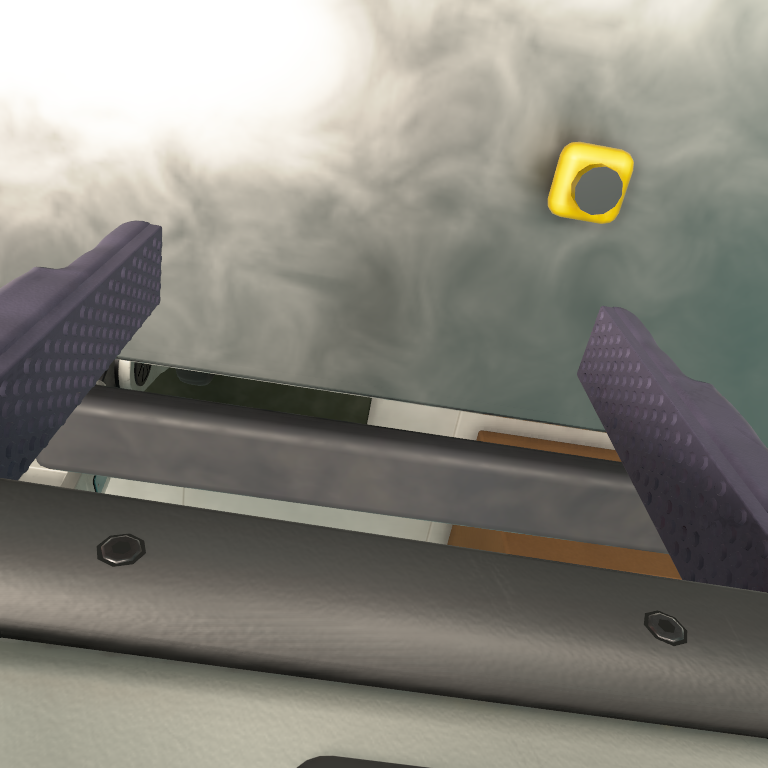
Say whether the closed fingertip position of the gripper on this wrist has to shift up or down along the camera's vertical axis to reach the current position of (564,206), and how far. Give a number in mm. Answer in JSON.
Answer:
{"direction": "up", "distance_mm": 67}

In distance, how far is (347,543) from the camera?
78 millimetres

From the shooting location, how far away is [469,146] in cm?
37.3

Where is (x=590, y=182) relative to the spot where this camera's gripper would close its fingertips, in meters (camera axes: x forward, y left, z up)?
(0.134, -0.103, 0.075)

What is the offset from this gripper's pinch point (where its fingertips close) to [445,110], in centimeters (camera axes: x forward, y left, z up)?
(15.7, -3.3, 12.0)

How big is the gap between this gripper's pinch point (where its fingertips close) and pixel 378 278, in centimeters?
20.5

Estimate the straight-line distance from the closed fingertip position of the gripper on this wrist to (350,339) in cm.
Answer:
22.1

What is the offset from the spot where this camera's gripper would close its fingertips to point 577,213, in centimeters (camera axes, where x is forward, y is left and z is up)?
(15.1, -10.1, 6.4)

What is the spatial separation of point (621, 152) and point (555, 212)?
1.66 inches

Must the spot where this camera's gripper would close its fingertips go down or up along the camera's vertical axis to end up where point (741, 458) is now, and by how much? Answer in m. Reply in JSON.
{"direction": "down", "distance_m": 0.039}

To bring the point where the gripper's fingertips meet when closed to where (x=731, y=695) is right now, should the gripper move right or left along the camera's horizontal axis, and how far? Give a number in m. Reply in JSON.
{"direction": "right", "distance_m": 0.036}

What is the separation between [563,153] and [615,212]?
41mm

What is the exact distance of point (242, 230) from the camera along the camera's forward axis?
0.394m

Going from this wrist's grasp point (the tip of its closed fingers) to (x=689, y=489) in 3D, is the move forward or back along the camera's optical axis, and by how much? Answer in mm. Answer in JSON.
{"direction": "back", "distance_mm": 66}

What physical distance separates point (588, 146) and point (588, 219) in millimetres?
36

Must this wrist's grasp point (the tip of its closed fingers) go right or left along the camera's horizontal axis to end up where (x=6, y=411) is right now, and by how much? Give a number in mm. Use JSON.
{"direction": "left", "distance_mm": 63}

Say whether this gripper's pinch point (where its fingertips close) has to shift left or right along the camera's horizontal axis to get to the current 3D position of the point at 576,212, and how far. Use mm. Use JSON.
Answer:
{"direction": "right", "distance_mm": 100}

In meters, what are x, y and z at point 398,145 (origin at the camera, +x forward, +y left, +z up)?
(0.372, -0.008, 0.128)

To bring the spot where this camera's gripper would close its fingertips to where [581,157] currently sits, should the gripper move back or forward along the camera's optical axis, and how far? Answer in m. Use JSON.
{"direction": "forward", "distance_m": 0.137}

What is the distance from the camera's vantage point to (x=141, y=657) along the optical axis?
0.061 meters
